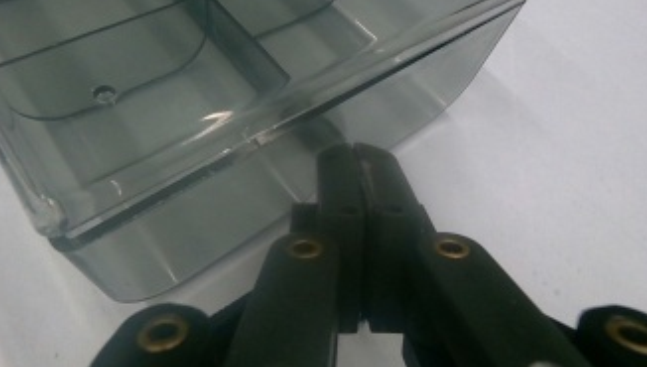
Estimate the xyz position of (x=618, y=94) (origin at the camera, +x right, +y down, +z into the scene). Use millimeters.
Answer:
(116, -35, 169)

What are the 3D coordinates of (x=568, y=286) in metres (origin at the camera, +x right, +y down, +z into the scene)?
(0.069, 0.029, 0.123)

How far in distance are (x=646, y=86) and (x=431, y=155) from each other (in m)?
0.107

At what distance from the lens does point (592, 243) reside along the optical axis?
0.132 m

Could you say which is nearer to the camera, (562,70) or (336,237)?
(336,237)

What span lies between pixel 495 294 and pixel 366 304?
0.080 ft

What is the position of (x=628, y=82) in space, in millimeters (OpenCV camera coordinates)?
(123, -41, 174)

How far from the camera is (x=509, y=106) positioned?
15.6 centimetres

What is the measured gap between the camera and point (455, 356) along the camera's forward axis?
5.8 centimetres

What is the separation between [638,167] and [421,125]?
0.079 metres

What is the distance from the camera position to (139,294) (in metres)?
0.089

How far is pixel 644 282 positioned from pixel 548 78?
0.264 ft

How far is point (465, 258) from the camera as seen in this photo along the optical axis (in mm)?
68

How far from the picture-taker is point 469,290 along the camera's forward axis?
0.062 metres

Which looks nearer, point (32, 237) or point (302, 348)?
point (302, 348)

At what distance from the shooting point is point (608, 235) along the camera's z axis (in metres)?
0.134

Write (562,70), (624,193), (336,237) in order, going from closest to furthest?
1. (336,237)
2. (624,193)
3. (562,70)

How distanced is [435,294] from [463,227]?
0.221ft

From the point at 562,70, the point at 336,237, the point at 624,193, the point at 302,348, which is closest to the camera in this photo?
the point at 302,348

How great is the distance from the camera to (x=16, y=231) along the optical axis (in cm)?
10.5

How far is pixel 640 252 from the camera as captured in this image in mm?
133

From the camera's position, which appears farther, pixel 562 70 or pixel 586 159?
pixel 562 70
